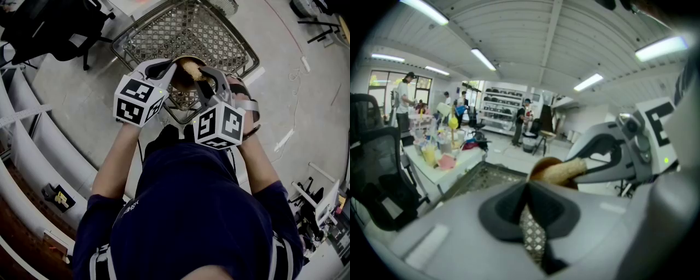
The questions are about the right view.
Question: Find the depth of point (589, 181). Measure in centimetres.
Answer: 8.9 centimetres.

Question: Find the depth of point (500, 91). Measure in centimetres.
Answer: 338.6 centimetres.

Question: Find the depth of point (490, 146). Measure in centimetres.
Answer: 236.2 centimetres.

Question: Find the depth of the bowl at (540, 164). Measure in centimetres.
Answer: 14.1 centimetres.

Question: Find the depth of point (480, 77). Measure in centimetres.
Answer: 339.1 centimetres.

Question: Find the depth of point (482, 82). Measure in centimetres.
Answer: 388.6 centimetres.

